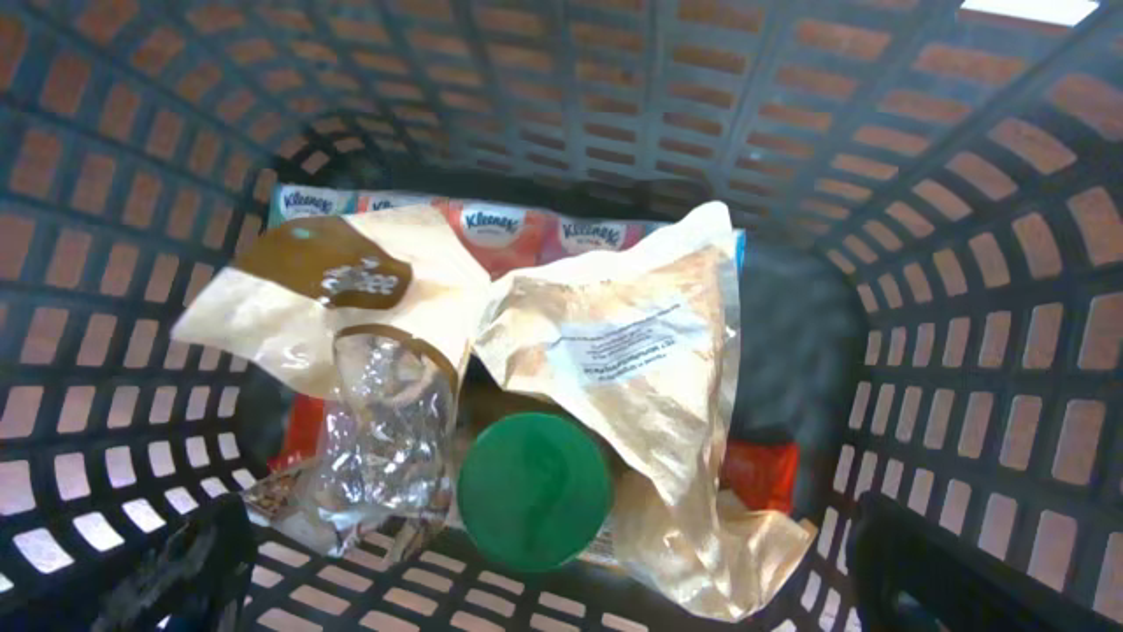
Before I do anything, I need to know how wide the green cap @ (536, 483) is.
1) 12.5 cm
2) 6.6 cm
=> 2
